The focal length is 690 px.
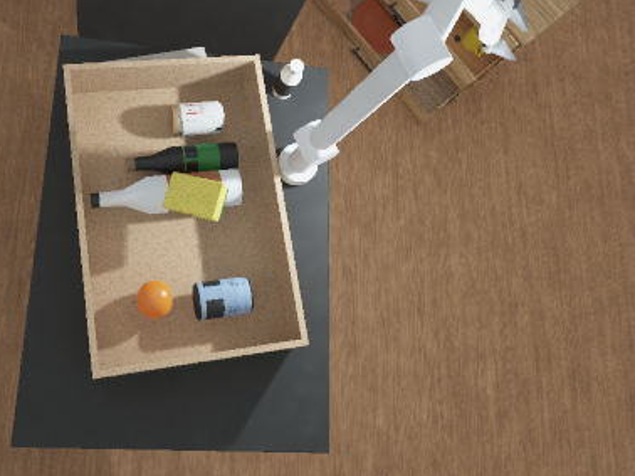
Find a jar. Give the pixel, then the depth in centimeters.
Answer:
(195,118), 140.1 centimeters

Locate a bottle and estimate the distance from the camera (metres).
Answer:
[188, 158], 1.387 metres

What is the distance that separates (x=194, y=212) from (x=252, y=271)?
206 mm

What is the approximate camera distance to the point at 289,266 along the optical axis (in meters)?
1.345

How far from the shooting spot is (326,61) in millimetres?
2663

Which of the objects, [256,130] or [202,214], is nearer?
[202,214]

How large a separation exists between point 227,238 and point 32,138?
3.881 ft

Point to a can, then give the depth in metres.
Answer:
[222, 298], 1.336 metres

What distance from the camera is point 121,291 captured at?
1.351m

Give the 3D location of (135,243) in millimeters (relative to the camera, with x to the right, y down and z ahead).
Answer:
(-370, 11, 1378)

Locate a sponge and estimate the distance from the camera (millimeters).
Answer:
[195,197], 1310 millimeters

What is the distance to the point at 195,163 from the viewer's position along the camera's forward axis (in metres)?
1.394

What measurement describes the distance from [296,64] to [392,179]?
1.257 metres

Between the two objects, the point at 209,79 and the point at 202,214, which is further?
the point at 209,79

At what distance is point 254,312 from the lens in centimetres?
142.5

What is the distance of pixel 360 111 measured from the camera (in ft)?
3.911

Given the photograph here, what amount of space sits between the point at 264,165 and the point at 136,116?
11.61 inches

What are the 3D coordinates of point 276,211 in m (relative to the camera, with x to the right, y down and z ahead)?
(-0.083, -0.054, 1.386)

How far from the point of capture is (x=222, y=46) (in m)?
2.132

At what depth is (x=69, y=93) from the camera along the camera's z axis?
128.0 centimetres
